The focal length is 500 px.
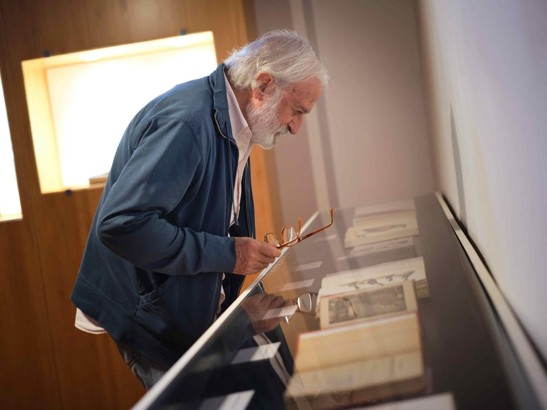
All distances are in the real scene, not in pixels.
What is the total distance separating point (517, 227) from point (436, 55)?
1.24 m

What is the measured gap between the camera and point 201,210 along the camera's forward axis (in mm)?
1285

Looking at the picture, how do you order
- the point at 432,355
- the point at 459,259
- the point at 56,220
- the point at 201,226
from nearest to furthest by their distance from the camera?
the point at 432,355, the point at 459,259, the point at 201,226, the point at 56,220

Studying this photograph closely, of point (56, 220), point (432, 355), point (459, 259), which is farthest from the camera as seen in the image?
point (56, 220)

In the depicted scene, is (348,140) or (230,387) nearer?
(230,387)

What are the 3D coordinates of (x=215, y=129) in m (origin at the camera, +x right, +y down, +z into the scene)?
(-0.15, -0.19, 1.28)

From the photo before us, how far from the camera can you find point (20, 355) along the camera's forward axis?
2768mm

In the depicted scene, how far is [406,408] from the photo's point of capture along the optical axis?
499 mm

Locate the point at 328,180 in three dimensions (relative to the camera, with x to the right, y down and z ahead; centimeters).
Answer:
(35, -15, 312)

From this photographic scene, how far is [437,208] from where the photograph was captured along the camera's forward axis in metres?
2.09

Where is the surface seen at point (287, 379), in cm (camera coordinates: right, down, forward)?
(2, 22, 63)

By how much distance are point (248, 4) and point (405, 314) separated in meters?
2.52

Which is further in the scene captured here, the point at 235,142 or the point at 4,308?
the point at 4,308

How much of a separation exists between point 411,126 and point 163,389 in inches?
105

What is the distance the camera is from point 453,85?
1.31 meters

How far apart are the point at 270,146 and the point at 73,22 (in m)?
1.61

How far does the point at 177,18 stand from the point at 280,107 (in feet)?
4.53

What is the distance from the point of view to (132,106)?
2812 mm

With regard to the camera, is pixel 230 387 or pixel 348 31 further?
pixel 348 31

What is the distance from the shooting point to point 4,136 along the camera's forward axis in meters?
2.91

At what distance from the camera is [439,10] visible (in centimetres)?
143

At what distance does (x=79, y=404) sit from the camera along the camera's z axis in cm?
276

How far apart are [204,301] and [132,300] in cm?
19
